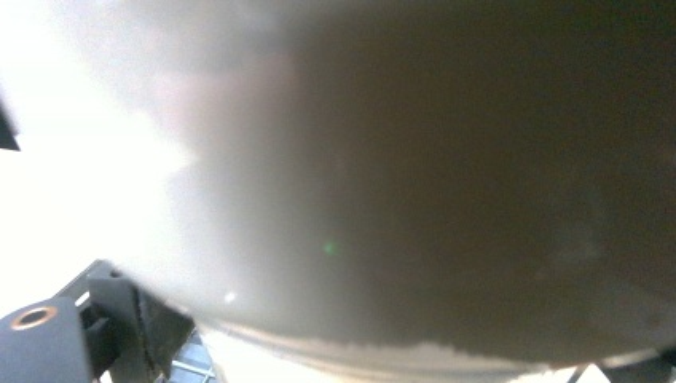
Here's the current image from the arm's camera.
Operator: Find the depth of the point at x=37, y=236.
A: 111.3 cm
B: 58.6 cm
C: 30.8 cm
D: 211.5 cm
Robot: C: 30.8 cm
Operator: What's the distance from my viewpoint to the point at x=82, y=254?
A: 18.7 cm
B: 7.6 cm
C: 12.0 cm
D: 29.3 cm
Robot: D: 29.3 cm
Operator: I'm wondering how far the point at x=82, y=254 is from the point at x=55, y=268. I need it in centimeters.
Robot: 2.0 cm.
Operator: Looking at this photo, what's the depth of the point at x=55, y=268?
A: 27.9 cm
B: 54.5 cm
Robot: A: 27.9 cm
